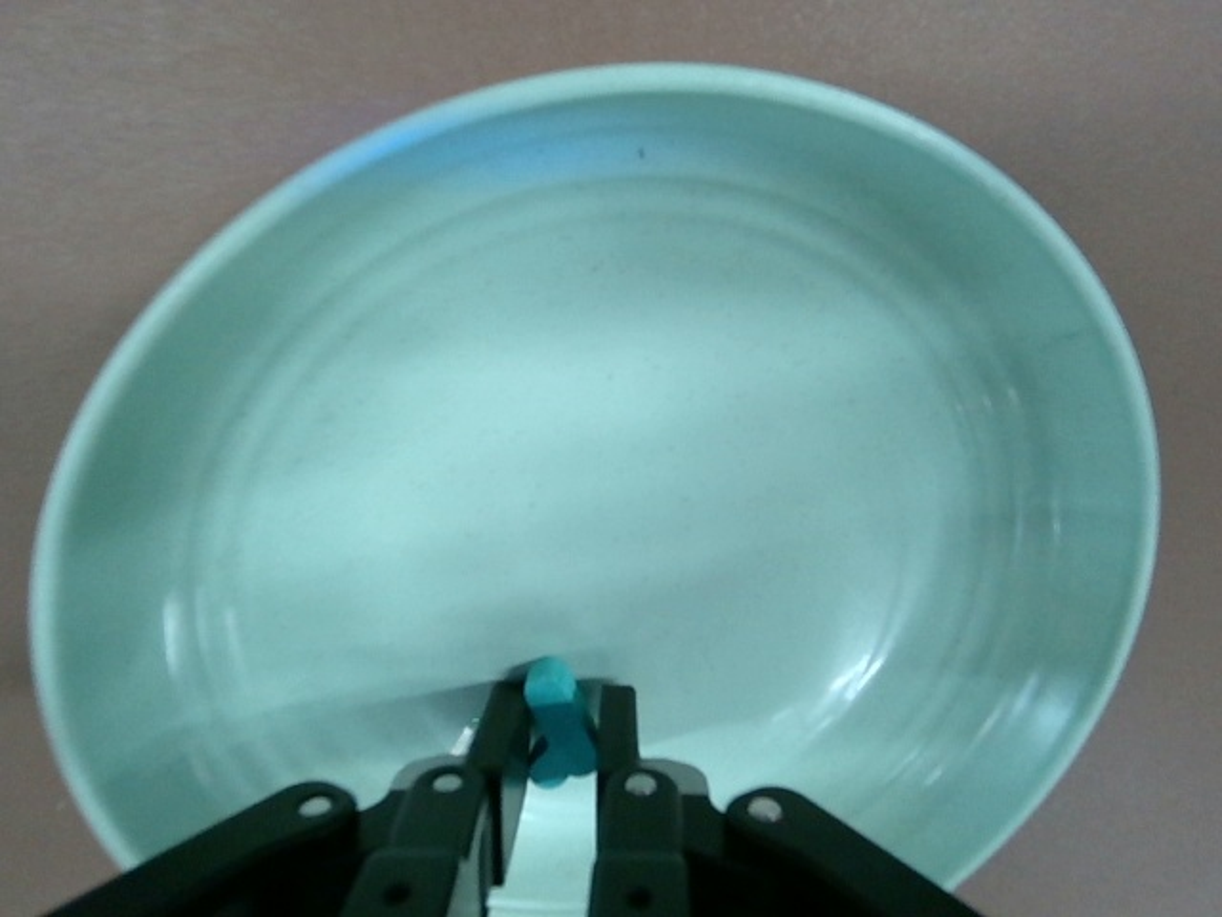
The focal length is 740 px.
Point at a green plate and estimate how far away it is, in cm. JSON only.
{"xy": [611, 383], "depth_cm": 13.5}
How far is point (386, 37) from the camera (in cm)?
11.5
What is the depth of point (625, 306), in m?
0.13
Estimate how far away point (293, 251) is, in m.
0.10
